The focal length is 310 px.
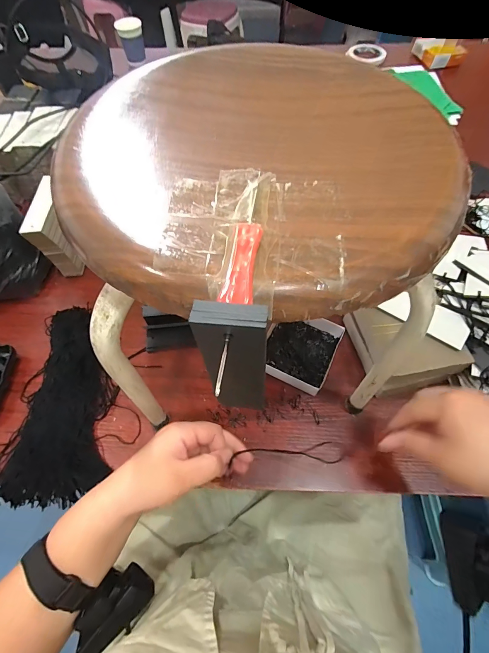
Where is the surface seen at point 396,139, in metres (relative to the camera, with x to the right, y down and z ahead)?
(0.107, -0.132, 0.221)

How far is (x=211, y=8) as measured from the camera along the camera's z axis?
6.281ft

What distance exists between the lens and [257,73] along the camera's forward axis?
26.5 centimetres

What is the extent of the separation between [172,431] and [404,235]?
25.0 cm

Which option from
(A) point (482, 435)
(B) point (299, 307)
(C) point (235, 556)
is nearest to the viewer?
(B) point (299, 307)

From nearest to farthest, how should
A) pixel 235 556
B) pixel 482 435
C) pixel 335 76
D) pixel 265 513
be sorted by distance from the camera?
pixel 482 435
pixel 335 76
pixel 235 556
pixel 265 513

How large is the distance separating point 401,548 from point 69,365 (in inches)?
21.84

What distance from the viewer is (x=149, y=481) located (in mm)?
274

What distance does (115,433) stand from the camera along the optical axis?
415mm

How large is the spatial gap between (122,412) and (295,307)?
354mm

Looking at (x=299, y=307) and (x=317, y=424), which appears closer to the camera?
(x=299, y=307)

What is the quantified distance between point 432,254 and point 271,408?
29.8cm

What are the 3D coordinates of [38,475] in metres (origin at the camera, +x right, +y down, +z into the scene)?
(-0.246, 0.177, 0.375)

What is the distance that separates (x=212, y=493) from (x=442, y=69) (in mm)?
1233

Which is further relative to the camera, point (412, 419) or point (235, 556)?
point (235, 556)

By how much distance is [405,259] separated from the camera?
16.8 cm

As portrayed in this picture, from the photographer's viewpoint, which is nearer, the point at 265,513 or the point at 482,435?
the point at 482,435

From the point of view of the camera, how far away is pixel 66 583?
0.855ft

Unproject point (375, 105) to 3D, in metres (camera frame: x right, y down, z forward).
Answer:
(0.101, -0.170, 0.243)

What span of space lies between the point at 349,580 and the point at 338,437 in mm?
190

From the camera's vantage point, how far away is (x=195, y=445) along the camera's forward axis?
30.6 centimetres

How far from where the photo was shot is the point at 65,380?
427 millimetres

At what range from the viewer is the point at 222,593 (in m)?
0.348
